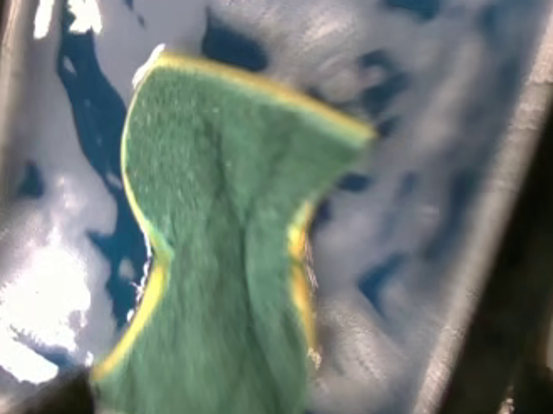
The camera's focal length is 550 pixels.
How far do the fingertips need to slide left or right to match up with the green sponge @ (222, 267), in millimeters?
Left 24 mm
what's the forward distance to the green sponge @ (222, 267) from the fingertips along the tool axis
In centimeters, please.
6.5 cm
